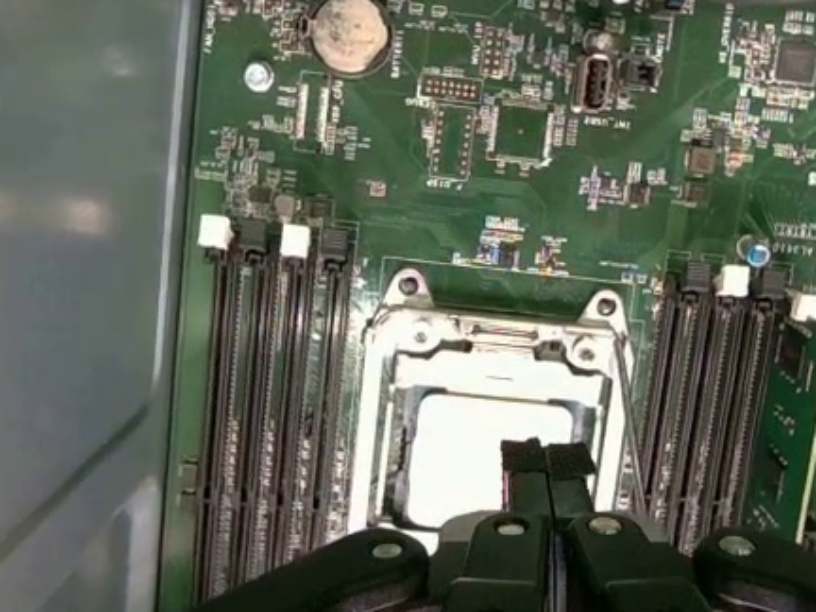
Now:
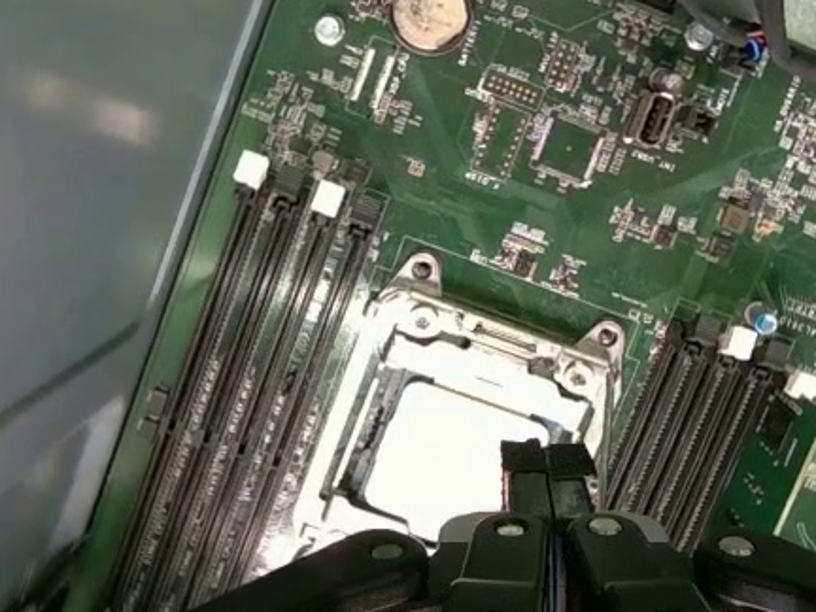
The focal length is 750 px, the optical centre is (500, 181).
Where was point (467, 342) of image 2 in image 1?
[469, 345]
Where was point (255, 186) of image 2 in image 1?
[223, 245]
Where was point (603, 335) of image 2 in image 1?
[602, 305]
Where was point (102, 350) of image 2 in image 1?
[116, 440]
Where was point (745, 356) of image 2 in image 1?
[742, 292]
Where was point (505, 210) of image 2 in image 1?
[474, 208]
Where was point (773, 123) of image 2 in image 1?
[717, 56]
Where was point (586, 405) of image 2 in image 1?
[601, 377]
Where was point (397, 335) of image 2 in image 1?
[400, 354]
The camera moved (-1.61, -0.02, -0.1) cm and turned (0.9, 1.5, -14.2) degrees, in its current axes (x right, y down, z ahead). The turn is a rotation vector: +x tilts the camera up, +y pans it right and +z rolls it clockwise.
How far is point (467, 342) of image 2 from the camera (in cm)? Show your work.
Same point in image 1: (469, 345)
Lens distortion: small
Corrected for the turn = (469, 345) rotated by (-0.9, -1.5, 14.2) degrees = (408, 342)
Disparity in x = 408 - 467 = -59 px
Pixels from centre = 408 - 500 = -92 px
Depth = (focal length × move right - pixels from centre × move ahead) / disparity = (750 × (-1.61) - (-92) × (-0.1)) / (-59) = (-1207.5 - 9.2) / (-59) = -1216.7 / (-59) = 20.6 cm
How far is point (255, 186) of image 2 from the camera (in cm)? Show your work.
Same point in image 1: (223, 245)
Lens distortion: small
Corrected for the turn = (223, 245) rotated by (-0.9, -1.5, 14.2) degrees = (192, 184)
Disparity in x = 192 - 255 = -63 px
Pixels from centre = 192 - 500 = -308 px
Depth = (focal length × move right - pixels from centre × move ahead) / disparity = (750 × (-1.61) - (-308) × (-0.1)) / (-63) = (-1207.5 - 30.8) / (-63) = -1238.3 / (-63) = 19.7 cm
